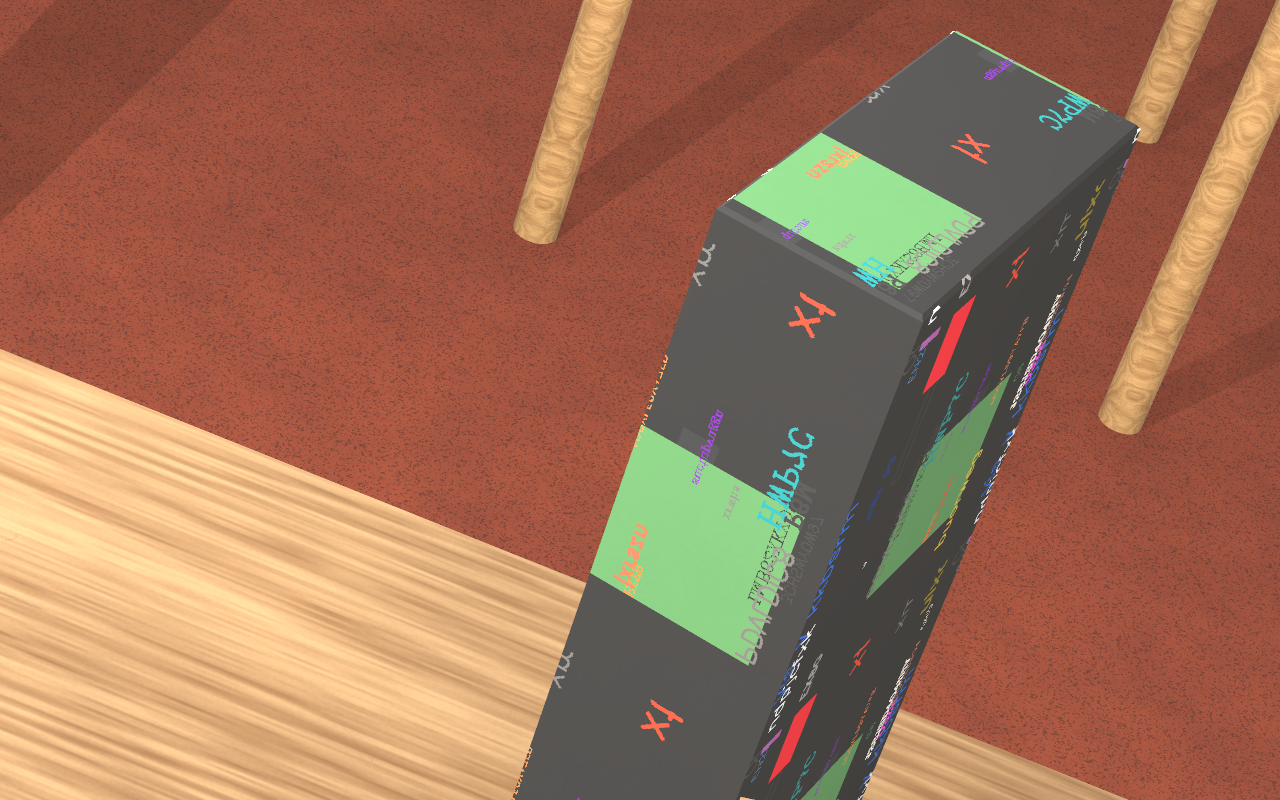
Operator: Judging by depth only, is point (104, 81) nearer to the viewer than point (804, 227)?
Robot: No
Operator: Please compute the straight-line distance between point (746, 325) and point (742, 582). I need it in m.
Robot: Approximately 0.05 meters
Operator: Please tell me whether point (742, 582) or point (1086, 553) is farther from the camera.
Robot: Point (1086, 553)
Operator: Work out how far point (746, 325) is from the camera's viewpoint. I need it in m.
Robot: Approximately 0.60 meters
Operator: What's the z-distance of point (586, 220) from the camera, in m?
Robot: Approximately 2.31 meters
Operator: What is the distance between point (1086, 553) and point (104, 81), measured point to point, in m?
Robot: Approximately 0.67 meters
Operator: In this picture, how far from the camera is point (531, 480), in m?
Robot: Approximately 2.07 meters
